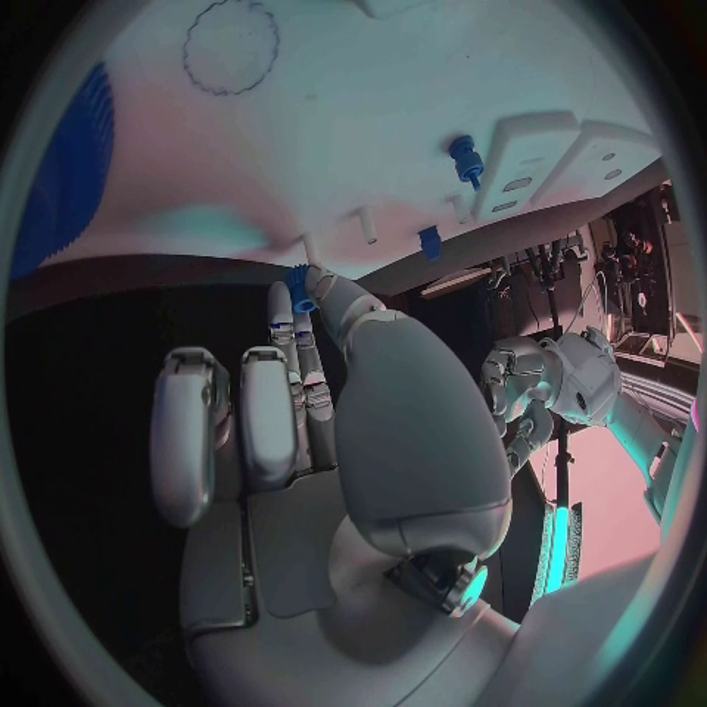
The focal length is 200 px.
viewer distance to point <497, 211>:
137 mm
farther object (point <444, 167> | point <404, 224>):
point <404, 224>
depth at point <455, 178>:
99 mm
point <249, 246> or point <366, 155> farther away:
point <249, 246>
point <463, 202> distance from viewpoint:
122 mm
